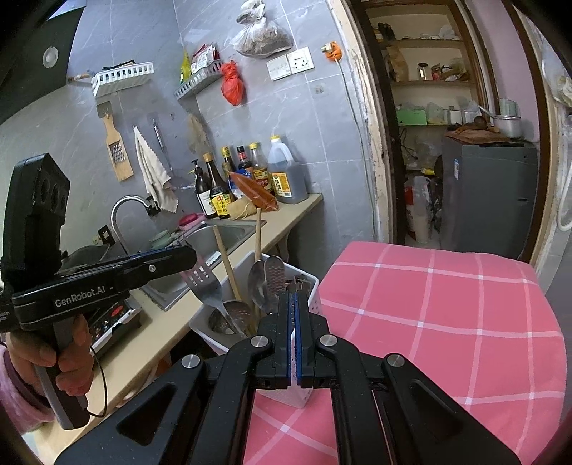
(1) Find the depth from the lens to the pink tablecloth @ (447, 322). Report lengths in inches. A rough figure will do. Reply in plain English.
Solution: From where the picture was taken, the pink tablecloth @ (447, 322) is about 10 inches away.
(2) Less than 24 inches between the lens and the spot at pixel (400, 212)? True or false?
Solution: false
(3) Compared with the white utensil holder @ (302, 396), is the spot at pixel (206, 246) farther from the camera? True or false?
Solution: true
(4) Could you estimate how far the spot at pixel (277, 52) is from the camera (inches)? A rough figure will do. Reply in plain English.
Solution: The camera sees the spot at pixel (277, 52) at a depth of 21 inches.
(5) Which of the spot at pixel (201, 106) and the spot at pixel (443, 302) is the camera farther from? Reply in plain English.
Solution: Of the spot at pixel (201, 106) and the spot at pixel (443, 302), the one with the larger depth is the spot at pixel (201, 106).
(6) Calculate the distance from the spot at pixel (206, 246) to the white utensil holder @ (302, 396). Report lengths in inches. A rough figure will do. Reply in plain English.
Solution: Between the spot at pixel (206, 246) and the white utensil holder @ (302, 396), the distance is 30 inches.
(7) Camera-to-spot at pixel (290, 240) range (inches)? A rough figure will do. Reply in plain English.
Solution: From the lens, the spot at pixel (290, 240) is about 41 inches away.
